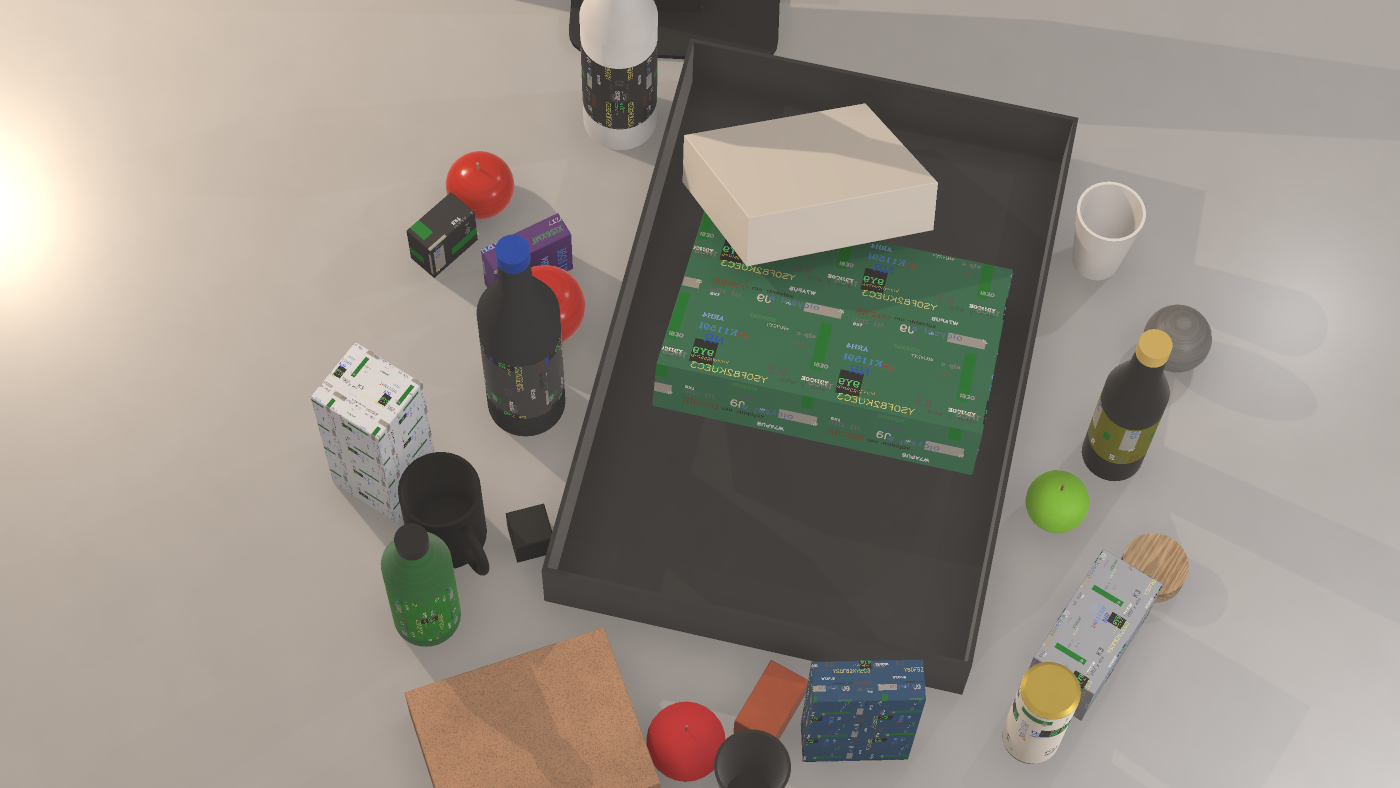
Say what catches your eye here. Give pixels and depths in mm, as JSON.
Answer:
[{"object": "box", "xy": [839, 347], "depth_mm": 2390}]

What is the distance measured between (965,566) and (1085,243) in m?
0.346

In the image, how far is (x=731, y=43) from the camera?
265.0 centimetres

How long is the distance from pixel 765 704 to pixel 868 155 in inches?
21.96

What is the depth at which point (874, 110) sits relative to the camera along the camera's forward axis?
260.6 centimetres

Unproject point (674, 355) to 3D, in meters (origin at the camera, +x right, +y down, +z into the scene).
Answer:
(-0.024, -0.036, 2.366)

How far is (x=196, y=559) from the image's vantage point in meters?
2.392

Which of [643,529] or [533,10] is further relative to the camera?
[533,10]

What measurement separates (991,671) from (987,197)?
1.675 ft

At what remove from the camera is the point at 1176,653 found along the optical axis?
7.777ft

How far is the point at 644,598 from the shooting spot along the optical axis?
7.598 feet

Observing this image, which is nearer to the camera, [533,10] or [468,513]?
[468,513]

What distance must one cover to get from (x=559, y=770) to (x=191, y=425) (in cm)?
52.0

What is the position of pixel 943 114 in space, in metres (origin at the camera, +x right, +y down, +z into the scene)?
(0.249, -0.285, 2.584)

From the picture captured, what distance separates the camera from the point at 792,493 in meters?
2.431

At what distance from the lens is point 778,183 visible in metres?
2.436

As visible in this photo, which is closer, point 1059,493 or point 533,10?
point 1059,493

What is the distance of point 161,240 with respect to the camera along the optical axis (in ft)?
8.344
